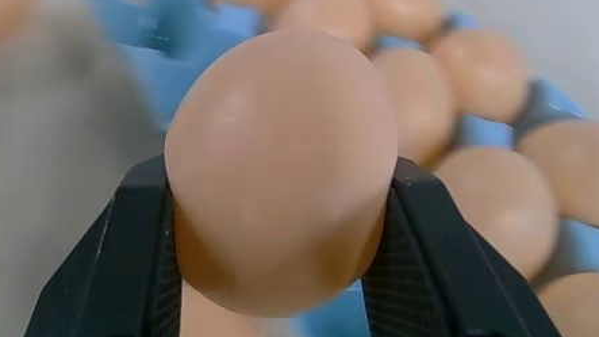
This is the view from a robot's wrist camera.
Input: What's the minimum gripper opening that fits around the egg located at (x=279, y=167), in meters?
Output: Something like 0.033 meters.
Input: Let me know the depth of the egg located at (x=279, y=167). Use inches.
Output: 2.9 inches from the camera.
